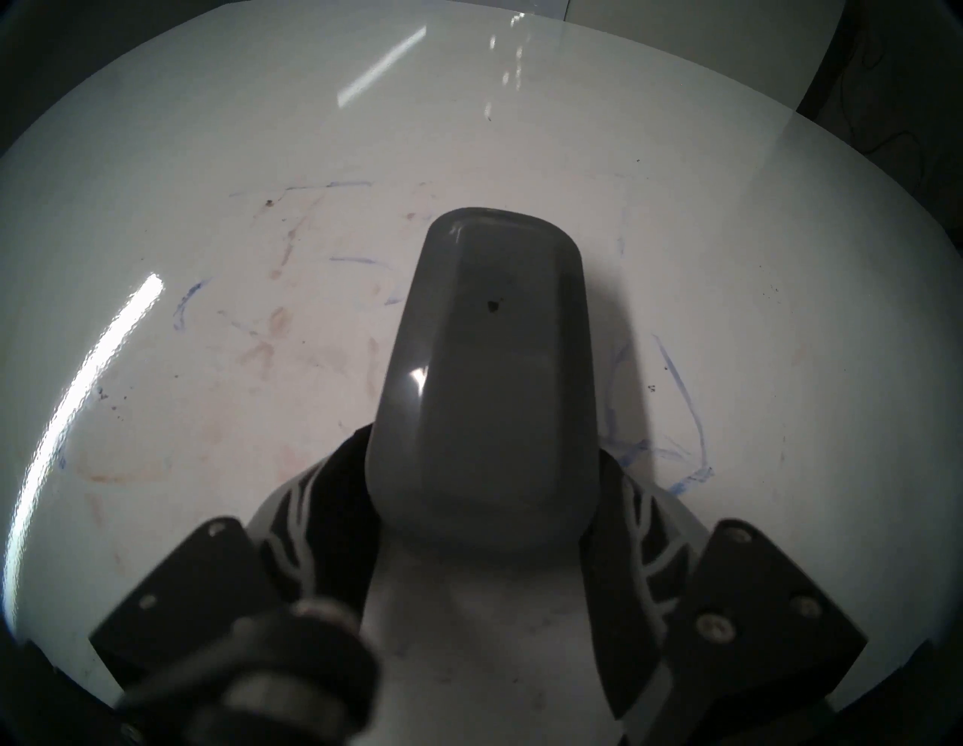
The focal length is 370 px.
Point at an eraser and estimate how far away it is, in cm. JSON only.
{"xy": [484, 365], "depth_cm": 9.9}
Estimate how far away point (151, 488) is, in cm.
9.3
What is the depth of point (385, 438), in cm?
8.9
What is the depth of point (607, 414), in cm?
12.8
